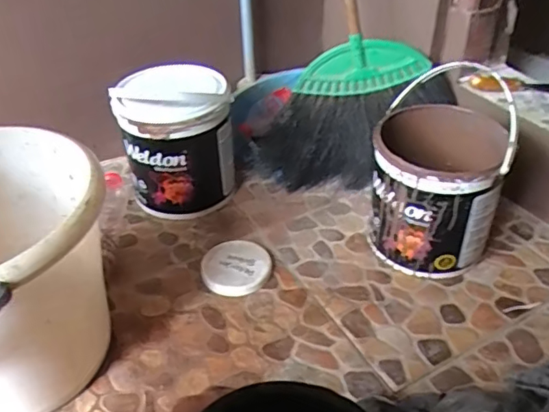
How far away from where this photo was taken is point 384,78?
0.90 m

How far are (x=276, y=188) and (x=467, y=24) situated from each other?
15.74 inches

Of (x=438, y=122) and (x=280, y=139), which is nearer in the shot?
(x=438, y=122)

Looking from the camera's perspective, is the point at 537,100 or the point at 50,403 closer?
the point at 50,403

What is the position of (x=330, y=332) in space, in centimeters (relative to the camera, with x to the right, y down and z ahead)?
(7.2, 16.3, 69.2)

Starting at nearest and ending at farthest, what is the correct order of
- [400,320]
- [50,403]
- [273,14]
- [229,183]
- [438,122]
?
[50,403] < [400,320] < [438,122] < [229,183] < [273,14]

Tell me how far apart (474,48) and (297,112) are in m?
0.31

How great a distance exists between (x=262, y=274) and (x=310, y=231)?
0.432ft

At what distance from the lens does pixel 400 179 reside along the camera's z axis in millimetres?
686

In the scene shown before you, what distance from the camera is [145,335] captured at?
0.70 metres

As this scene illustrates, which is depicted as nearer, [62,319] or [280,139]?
[62,319]

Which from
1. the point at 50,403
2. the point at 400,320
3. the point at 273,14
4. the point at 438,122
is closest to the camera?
the point at 50,403

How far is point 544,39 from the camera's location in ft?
5.17

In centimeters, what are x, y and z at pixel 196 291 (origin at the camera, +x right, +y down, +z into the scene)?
(-10.8, 11.9, 75.1)

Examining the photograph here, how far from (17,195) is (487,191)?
586mm

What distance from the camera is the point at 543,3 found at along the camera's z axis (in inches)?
59.19

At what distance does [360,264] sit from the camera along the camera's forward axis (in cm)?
78.9

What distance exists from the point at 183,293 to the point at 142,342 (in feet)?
0.30

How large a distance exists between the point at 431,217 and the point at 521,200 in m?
0.26

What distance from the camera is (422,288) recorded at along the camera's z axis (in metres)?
0.75

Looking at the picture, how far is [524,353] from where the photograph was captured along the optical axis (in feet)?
2.17

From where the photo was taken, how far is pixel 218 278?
0.76 metres

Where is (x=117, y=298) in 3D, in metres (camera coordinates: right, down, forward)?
(-0.216, 0.126, 0.738)
